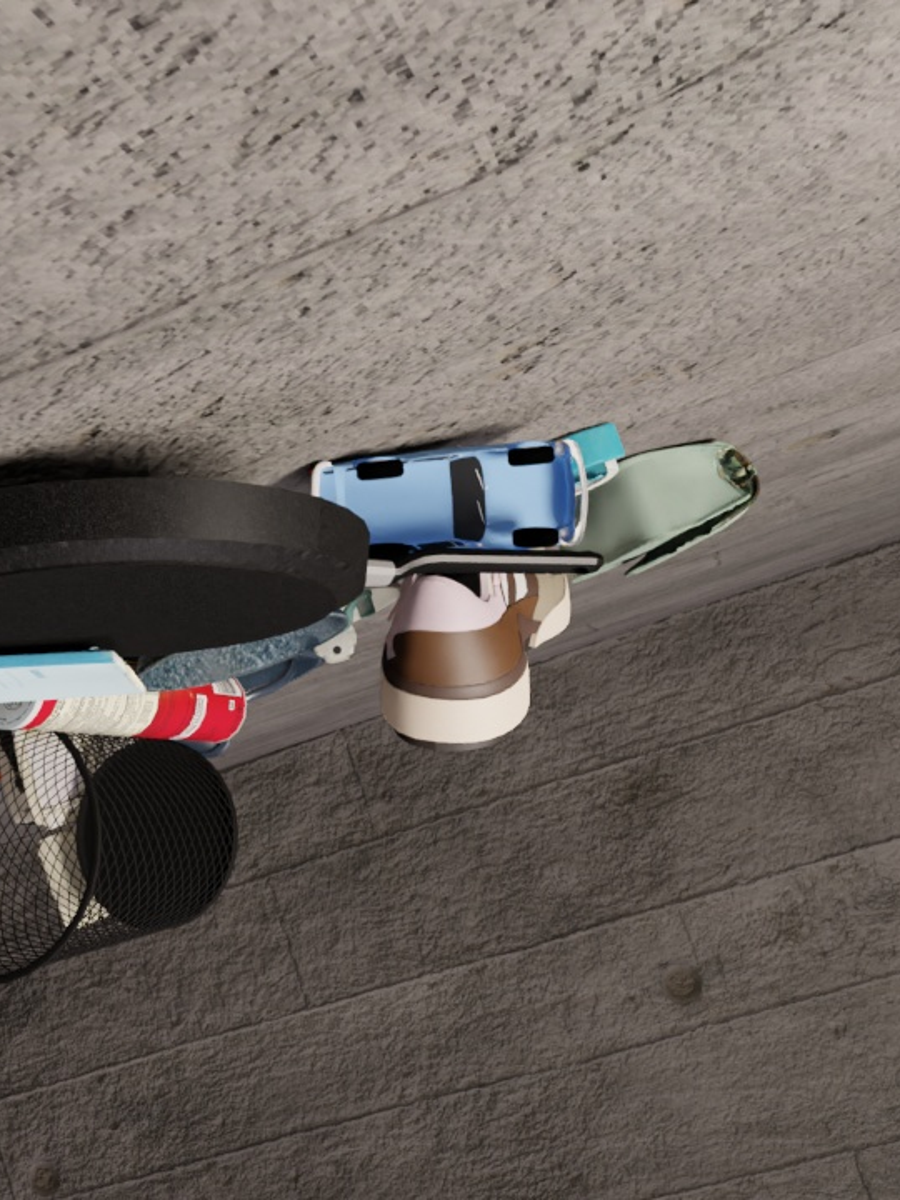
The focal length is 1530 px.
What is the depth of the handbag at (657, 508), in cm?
108.3
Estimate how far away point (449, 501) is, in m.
0.761
